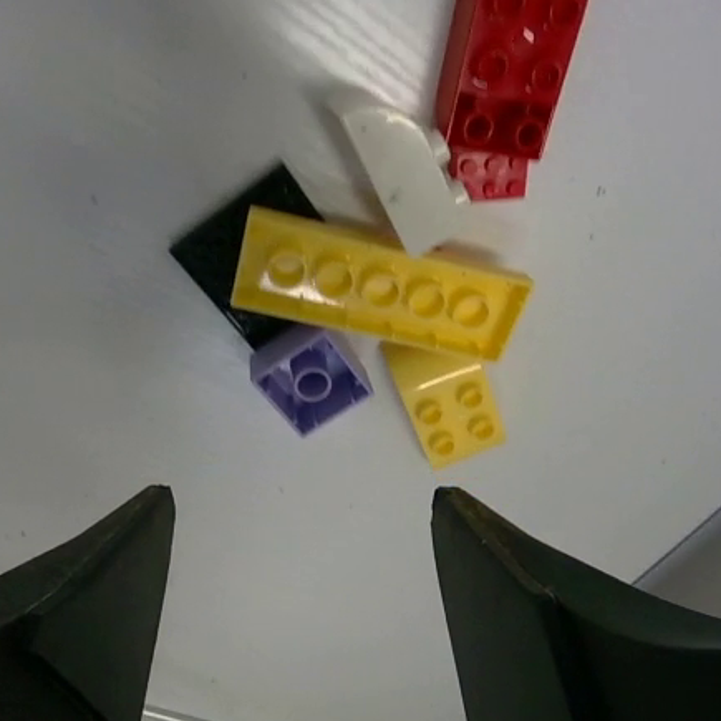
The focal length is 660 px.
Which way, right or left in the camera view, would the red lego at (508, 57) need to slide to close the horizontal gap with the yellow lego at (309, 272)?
left
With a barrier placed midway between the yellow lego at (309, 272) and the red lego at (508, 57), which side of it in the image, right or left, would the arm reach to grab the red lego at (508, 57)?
right
